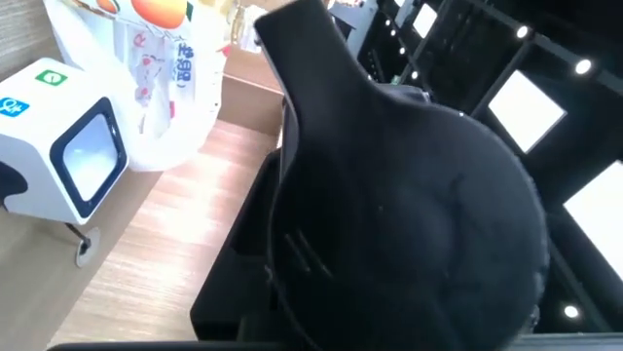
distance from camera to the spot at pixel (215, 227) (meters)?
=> Close to 0.675 meters.
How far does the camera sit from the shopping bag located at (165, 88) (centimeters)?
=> About 48.3 centimeters.
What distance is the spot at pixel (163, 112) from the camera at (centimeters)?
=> Depth: 49.1 centimeters.
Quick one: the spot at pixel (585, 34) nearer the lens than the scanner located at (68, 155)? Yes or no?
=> no
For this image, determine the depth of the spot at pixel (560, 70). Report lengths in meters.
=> Roughly 2.771 meters from the viewpoint.
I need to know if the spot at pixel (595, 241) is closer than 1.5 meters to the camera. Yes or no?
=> no
